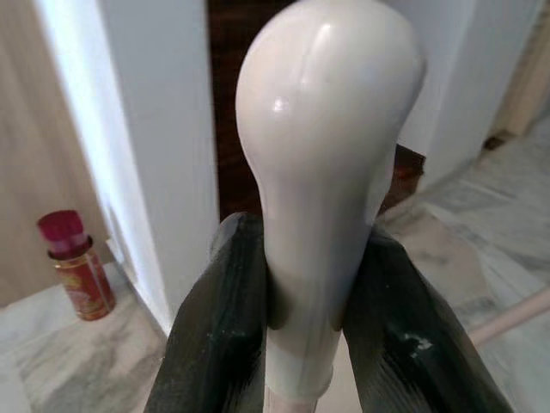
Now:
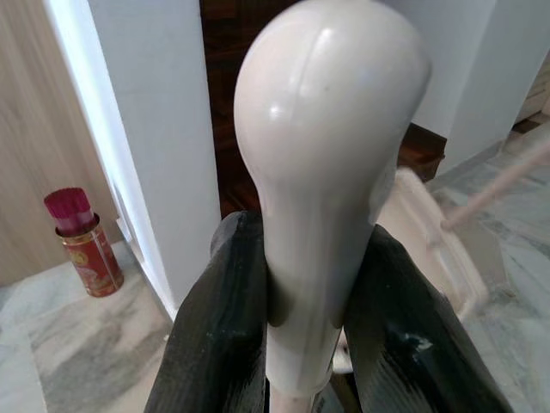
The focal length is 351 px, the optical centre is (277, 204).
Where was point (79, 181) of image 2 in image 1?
[70, 204]
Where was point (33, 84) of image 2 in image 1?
[28, 108]
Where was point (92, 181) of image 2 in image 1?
[83, 204]
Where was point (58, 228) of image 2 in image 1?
[50, 251]
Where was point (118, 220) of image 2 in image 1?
[108, 241]
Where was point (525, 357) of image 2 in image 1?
[508, 361]
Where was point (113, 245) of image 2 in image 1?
[105, 267]
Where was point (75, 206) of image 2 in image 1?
[69, 229]
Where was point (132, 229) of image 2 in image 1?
[126, 248]
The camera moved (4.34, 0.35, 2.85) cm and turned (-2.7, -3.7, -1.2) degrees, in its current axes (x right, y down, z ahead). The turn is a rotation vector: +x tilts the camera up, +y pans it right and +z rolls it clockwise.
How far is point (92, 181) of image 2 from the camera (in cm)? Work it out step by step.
Same point in image 1: (83, 204)
Lens distortion: small
Corrected for the turn = (83, 204) rotated by (2.7, 3.7, 1.2) degrees = (112, 184)
Shift in x = 112 − 92 = 20 px
Pixels from centre = 112 − 277 = -165 px
Depth = (focal length × move right − pixels from centre × move ahead) ÷ shift = (351 × 4.34 − (-165) × 2.85) ÷ 20 = (1523.34 − (-470.25)) ÷ 20 = 1993.59 ÷ 20 = 99.7 cm
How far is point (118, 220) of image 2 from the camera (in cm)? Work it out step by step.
Same point in image 1: (108, 241)
Lens distortion: small
Corrected for the turn = (108, 241) rotated by (2.7, 3.7, 1.2) degrees = (135, 220)
Shift in x = 135 − 118 = 17 px
Pixels from centre = 135 − 277 = -142 px
Depth = (focal length × move right − pixels from centre × move ahead) ÷ shift = (351 × 4.34 − (-142) × 2.85) ÷ 17 = (1523.34 − (-404.7)) ÷ 17 = 1928.04 ÷ 17 = 113.4 cm
